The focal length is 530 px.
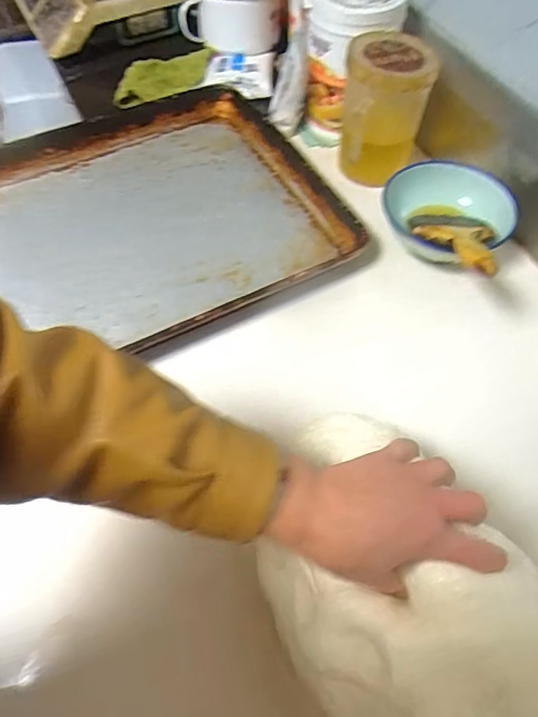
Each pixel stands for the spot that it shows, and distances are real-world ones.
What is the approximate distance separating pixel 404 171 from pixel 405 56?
0.447 feet

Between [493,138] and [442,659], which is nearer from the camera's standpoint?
[442,659]

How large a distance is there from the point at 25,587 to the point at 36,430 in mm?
270

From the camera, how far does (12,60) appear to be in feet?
3.333

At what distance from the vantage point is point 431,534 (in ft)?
1.086

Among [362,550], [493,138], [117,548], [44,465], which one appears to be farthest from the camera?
[493,138]

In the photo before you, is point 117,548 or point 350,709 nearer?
point 350,709

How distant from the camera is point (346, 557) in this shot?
31.7cm

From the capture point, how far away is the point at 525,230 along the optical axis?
28.22 inches

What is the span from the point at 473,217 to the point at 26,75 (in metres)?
0.842

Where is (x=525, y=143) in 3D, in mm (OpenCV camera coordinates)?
(333, -280, 686)

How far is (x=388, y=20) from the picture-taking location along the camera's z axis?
0.677 metres

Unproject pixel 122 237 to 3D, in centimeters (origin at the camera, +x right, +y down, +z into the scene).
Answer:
(-19.9, -16.5, 71.9)

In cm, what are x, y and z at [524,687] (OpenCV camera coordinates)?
(15.5, 20.0, 32.1)

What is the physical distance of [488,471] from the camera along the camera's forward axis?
21.25 inches

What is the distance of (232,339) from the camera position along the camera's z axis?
0.621 meters

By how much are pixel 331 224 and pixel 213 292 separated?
18.8 centimetres

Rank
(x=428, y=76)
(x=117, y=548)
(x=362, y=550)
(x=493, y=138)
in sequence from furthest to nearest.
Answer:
(x=493, y=138) > (x=428, y=76) > (x=117, y=548) > (x=362, y=550)

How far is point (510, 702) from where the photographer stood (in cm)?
32.2

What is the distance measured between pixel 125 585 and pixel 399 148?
0.637 metres

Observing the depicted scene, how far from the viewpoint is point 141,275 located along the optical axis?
67.3 cm

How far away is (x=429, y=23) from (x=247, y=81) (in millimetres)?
288

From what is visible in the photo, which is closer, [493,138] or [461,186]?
[461,186]
